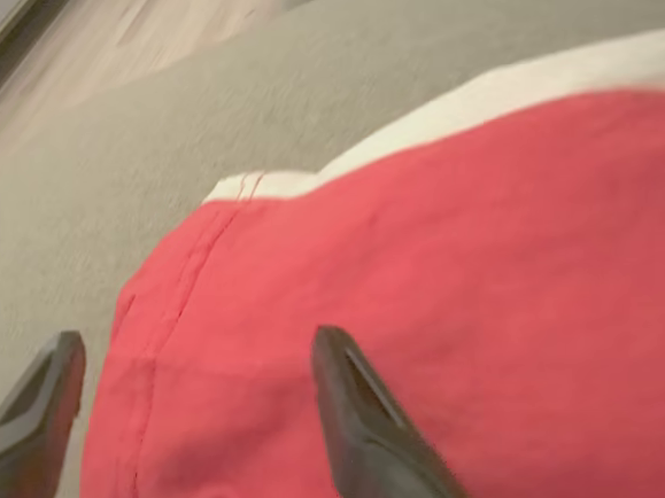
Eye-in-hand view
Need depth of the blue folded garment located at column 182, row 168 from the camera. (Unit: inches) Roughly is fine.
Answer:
I'd need a view that shows the blue folded garment, and this one doesn't.
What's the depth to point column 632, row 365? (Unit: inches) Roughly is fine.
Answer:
Roughly 4 in.
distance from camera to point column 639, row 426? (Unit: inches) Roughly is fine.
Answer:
Its depth is about 4 in.
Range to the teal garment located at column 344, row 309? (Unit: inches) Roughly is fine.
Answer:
This photo doesn't show any teal garment.
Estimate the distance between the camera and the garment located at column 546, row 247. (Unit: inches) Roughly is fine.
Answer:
4 in or so.
